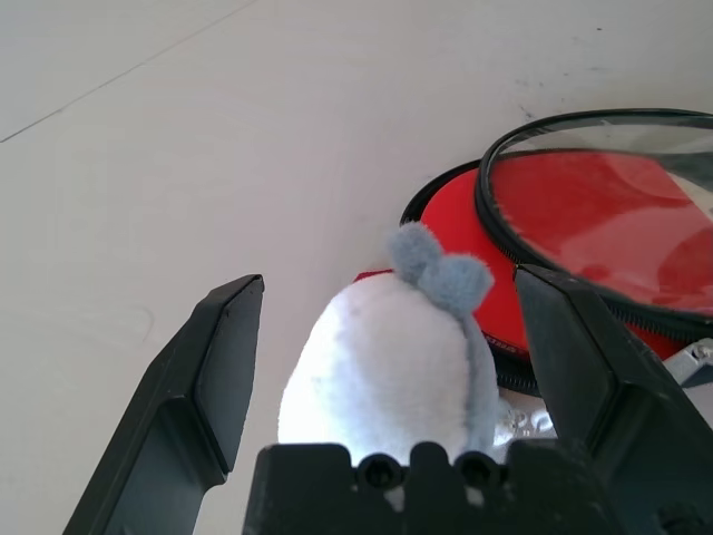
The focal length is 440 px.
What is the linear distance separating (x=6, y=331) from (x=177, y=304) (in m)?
0.093

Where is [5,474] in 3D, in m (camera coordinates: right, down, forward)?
(-0.152, 0.089, 0.188)

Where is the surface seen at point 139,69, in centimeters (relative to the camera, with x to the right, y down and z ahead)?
(-23.6, -21.6, 47.5)

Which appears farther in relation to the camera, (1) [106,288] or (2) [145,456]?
(1) [106,288]

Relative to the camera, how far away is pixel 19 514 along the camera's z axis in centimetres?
17.7

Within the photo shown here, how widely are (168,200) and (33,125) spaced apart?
19.7 cm

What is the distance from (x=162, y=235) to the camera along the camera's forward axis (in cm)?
29.1

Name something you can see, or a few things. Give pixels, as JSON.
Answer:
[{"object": "pale pouch", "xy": [384, 368]}]

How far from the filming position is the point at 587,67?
0.442 metres

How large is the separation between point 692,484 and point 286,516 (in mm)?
59

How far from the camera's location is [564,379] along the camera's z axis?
0.308 feet

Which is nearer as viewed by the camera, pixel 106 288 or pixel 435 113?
pixel 106 288

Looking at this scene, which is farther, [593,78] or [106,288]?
[593,78]

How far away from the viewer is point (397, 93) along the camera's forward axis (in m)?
0.418

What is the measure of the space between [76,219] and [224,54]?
284 mm

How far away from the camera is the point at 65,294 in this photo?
0.846ft

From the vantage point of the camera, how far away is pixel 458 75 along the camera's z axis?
1.445ft

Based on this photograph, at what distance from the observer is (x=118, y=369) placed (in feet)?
0.732
